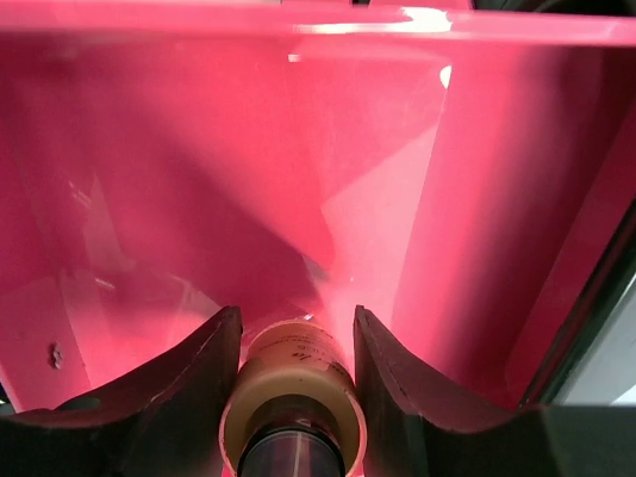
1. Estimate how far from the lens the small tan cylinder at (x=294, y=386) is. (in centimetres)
The z-distance from the camera to the small tan cylinder at (x=294, y=386) is 10.5 cm.
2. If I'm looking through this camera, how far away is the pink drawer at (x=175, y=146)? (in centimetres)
From the lens, the pink drawer at (x=175, y=146) is about 11.9 cm away.
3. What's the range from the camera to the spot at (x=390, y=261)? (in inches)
The spot at (x=390, y=261) sits 6.3 in from the camera.
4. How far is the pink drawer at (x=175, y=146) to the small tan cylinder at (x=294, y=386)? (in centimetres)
The distance of the pink drawer at (x=175, y=146) from the small tan cylinder at (x=294, y=386) is about 6.6 cm.
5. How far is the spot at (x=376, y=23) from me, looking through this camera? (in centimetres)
The z-distance from the camera to the spot at (x=376, y=23) is 8.4 cm.
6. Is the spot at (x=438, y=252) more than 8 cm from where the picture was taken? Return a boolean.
True
